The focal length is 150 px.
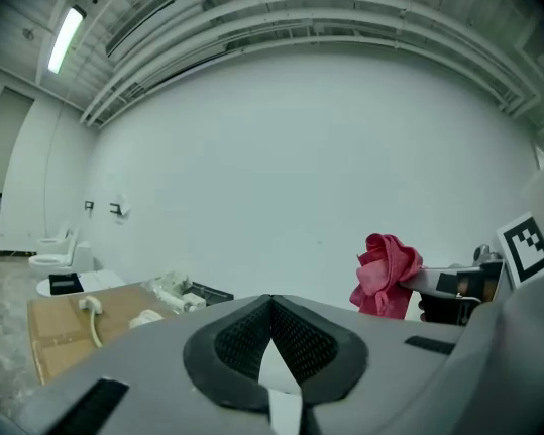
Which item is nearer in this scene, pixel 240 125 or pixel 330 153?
pixel 330 153

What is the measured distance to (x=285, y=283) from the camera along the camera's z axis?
705 mm

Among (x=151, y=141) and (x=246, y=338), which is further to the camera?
(x=151, y=141)

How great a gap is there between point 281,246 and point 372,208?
0.48 m

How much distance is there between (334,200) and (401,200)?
0.35 meters

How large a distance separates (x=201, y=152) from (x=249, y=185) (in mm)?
459

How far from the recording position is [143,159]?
111.1 cm

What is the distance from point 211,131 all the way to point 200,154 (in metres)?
0.19

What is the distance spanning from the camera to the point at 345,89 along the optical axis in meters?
0.76

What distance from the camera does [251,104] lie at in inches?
35.34

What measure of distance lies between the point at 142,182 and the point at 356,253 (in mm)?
1638

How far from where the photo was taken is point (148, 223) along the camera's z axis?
978 mm

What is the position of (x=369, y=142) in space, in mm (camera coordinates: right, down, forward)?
(524, -402, 693)

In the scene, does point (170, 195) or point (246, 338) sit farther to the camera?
point (170, 195)

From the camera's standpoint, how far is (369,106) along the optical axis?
713 millimetres

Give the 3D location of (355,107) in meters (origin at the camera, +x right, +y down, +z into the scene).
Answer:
(0.500, -0.657, 0.732)

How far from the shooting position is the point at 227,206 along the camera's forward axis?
0.83m

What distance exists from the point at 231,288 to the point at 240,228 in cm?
33.0

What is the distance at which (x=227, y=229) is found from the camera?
812 millimetres

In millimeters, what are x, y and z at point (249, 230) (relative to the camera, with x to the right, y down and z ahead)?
(-115, 68, 783)

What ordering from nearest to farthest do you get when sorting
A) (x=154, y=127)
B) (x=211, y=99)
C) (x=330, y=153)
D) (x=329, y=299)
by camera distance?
(x=329, y=299), (x=330, y=153), (x=211, y=99), (x=154, y=127)

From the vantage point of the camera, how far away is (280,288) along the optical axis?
2.319 ft

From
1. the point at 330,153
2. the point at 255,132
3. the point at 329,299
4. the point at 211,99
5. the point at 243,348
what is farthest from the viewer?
the point at 211,99
